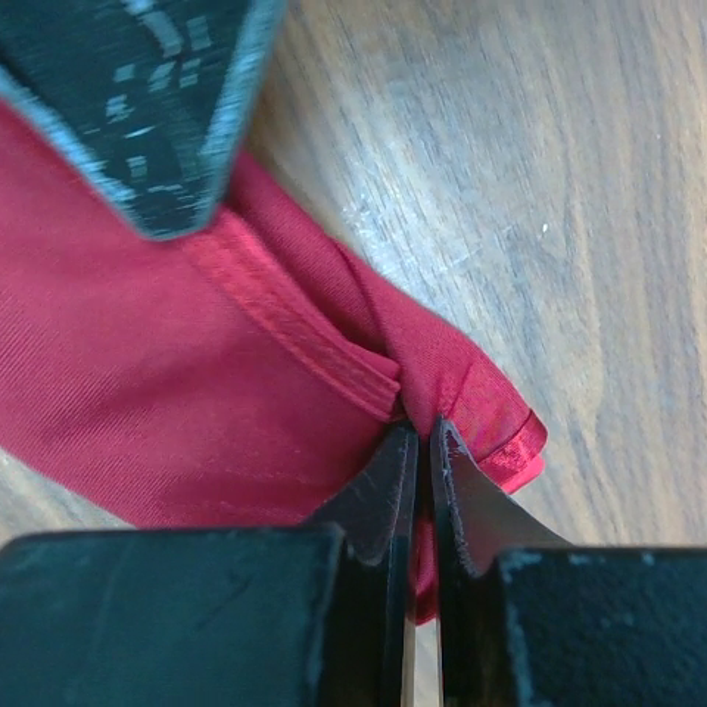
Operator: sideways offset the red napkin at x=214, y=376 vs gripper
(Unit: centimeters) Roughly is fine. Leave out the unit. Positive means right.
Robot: -5
